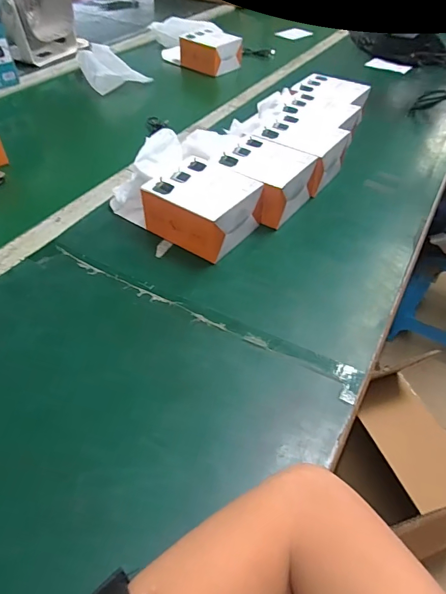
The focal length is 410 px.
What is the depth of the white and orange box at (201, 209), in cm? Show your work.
Edges: (147, 181), (252, 232)
True size ≈ 14.2 cm
Apparent size = √((252 - 147)² + (232 - 181)²) = 117 px
Depth = focal length · true size / apparent size = 410 · 14.2 / 117 = 49.8 cm
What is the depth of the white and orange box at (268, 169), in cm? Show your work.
Edges: (218, 161), (308, 189)
True size ≈ 12.6 cm
Apparent size = √((308 - 218)² + (189 - 161)²) = 94 px
Depth = focal length · true size / apparent size = 410 · 12.6 / 94 = 55.0 cm
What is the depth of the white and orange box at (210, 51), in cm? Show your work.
Edges: (179, 52), (242, 52)
True size ≈ 14.9 cm
Apparent size = 242 - 179 = 63 px
Depth = focal length · true size / apparent size = 410 · 14.9 / 63 = 97.0 cm
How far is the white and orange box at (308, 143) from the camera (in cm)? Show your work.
Edges: (283, 112), (337, 173)
True size ≈ 12.2 cm
Apparent size = √((337 - 283)² + (173 - 112)²) = 81 px
Depth = focal length · true size / apparent size = 410 · 12.2 / 81 = 61.8 cm
